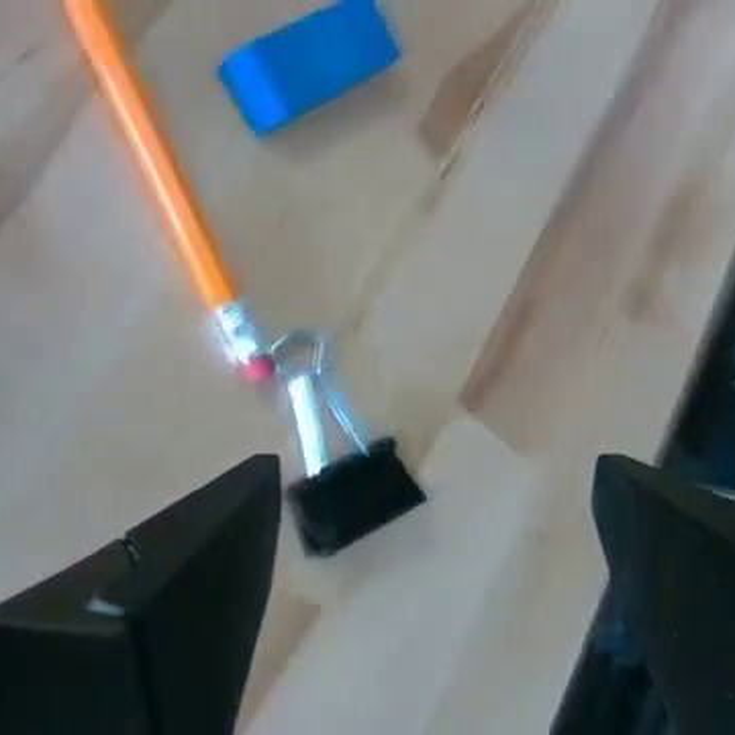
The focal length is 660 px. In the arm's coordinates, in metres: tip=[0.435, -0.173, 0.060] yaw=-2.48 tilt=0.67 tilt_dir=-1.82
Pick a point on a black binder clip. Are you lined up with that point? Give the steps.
Black binder clip: pixel (354, 497)
Where the gripper would land, going straight down: (273, 457)
Error right in the picture ≈ 0.019 m
Error up in the picture ≈ -0.011 m
Picture right, in the arm's axes = (cos(yaw), sin(yaw)) = (cos(-2.48), sin(-2.48)) = (-0.789, -0.614)
Picture up, in the arm's axes = (-sin(yaw), cos(yaw)) = (0.614, -0.789)
Move = error right · picture right + error up · picture up = 0.019 · (-0.789, -0.614) + (-0.011) · (0.614, -0.789) = (-0.022, -0.003) m
Goal = tip + move = (0.435, -0.173) + (-0.022, -0.003) = (0.413, -0.176) m
Distance to move = √((-0.022)² + (-0.003)²) = 0.022 m
Lined up (within 0.02 m)? 0.022 ≥ 0.02, so no
